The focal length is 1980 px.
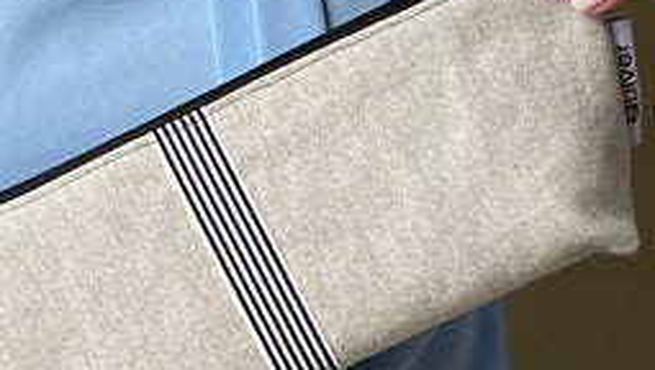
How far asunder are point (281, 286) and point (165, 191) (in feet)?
0.19

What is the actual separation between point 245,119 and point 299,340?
91 millimetres

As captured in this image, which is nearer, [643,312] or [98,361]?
[98,361]

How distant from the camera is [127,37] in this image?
0.88m

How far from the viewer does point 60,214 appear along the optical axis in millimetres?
782

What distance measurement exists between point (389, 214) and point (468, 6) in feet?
0.29

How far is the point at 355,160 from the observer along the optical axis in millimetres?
788

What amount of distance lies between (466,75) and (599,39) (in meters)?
0.06

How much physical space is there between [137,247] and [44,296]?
0.14 feet

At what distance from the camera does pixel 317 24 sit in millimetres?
860

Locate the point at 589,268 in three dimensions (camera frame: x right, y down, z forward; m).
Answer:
(0.20, 0.06, 1.49)

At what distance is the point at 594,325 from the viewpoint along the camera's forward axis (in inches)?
59.7

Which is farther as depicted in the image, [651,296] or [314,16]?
[651,296]

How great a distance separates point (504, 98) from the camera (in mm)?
793

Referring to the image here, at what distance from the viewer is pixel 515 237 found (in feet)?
2.61

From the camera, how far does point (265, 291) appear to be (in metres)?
0.79

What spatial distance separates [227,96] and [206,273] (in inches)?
2.8

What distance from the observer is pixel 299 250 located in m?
0.79

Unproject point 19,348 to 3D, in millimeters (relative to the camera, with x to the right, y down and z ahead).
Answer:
(-122, 65, 792)

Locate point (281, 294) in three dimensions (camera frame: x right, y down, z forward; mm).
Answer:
(-18, 44, 790)

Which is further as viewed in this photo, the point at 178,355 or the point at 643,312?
the point at 643,312
